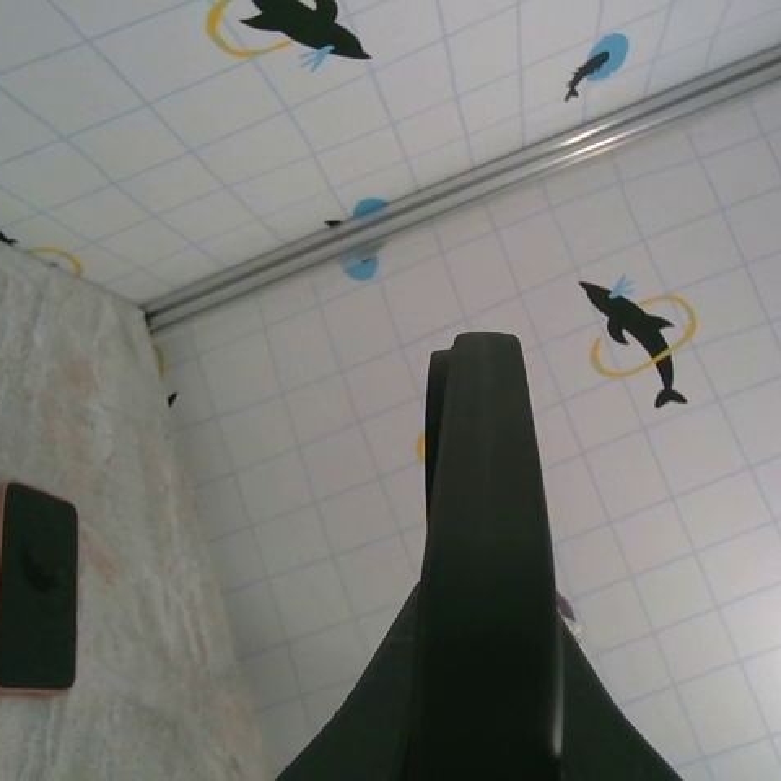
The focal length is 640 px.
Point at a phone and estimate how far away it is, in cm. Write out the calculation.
Position in the image: (26, 617)
Opposite edges: (24, 693), (33, 488)
Size in the image = √((33 - 24)² + (693 - 488)²) = 205 px
True size ≈ 14.6 cm
Depth = focal length × true size / size in the image = 640 × 14.6 / 205 = 45.6 cm
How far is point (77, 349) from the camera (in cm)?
61.9
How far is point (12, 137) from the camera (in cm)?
49.7
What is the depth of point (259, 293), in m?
0.827
